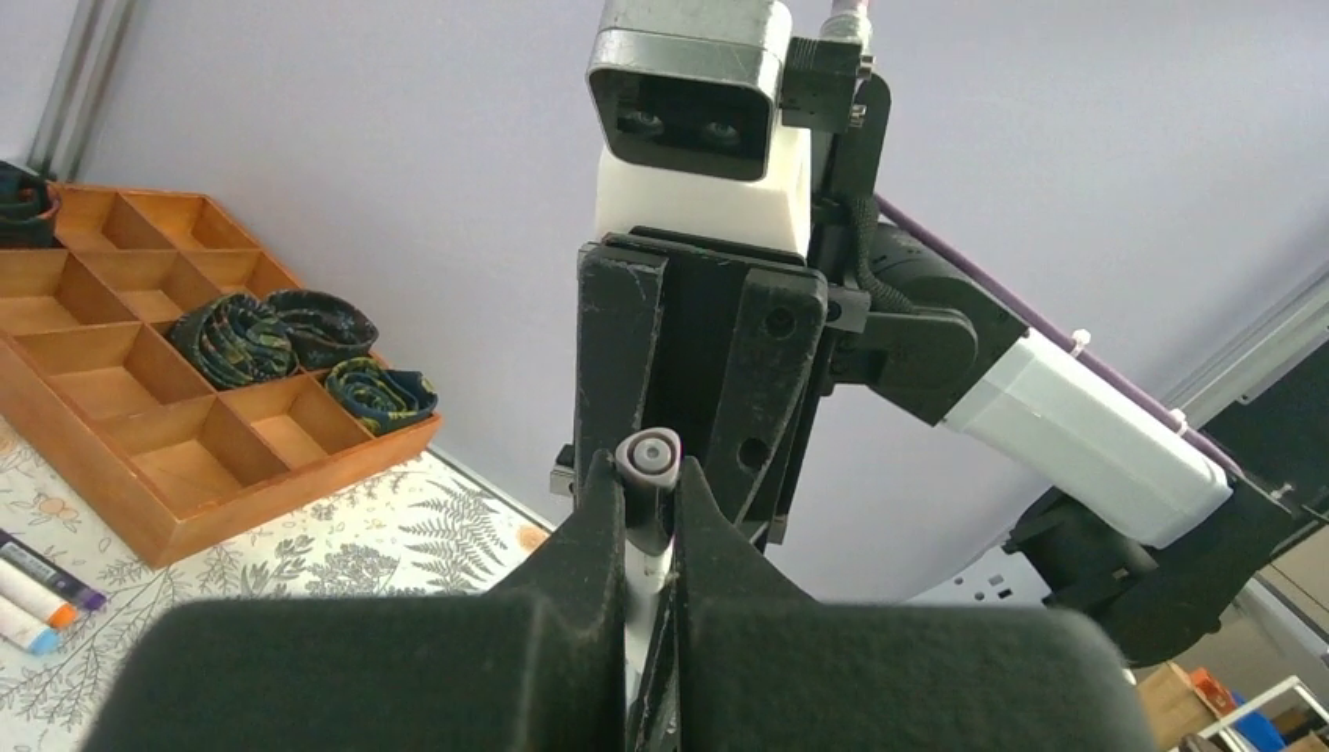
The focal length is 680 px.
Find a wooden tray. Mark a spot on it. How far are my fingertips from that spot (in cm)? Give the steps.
Where the fingertips would meet: at (658, 468), depth ≈ 14.9 cm
Wooden tray: at (191, 461), depth ≈ 49.0 cm
Ahead = object depth - fingertip depth = 49.0 - 14.9 = 34.1 cm
Right of the fingertips ≈ -34.7 cm
Down from the fingertips ≈ 3.9 cm
Straight-line distance = sqrt(ahead^2 + right^2 + down^2) = sqrt(34.1^2 + (-34.7)^2 + 3.9^2) = 48.8 cm
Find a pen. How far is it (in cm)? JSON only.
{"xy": [39, 567], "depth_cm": 37.4}
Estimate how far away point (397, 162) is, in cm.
65.5
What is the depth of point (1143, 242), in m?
0.619
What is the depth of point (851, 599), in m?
0.785
